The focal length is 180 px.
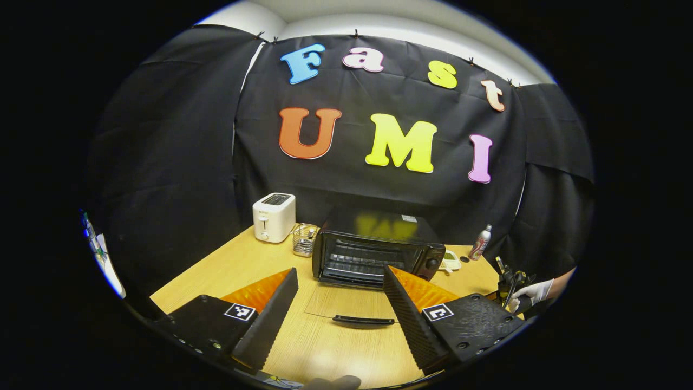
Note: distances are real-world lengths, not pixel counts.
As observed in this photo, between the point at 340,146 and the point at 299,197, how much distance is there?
0.329 metres

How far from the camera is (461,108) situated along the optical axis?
2.134 ft

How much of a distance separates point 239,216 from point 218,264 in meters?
0.502

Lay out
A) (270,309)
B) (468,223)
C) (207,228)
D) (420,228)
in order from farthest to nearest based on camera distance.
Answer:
(468,223), (207,228), (420,228), (270,309)

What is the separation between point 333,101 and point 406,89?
37.9 cm

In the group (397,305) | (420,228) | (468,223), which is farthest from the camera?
(468,223)

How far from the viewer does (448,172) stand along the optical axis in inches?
28.73

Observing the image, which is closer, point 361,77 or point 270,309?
point 270,309

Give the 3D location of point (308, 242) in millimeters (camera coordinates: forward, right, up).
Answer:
(542, -119, -162)

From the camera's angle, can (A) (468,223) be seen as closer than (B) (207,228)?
No

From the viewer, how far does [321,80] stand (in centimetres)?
66.5

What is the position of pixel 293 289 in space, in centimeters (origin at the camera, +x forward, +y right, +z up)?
(12.5, -4.5, -8.8)

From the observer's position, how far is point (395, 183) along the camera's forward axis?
29.99 inches

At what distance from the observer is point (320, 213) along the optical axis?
812 mm

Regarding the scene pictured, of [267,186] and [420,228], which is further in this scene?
[267,186]

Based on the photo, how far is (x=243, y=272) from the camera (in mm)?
397

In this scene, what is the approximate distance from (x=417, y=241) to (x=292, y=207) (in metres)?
0.486

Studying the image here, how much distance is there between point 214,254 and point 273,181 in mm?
483

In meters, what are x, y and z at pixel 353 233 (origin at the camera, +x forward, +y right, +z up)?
(0.384, 0.019, -0.088)

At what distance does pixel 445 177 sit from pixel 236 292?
2.898 ft

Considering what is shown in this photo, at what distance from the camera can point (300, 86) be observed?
0.676 m

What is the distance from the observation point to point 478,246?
52.2cm

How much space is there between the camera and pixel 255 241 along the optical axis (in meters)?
0.556
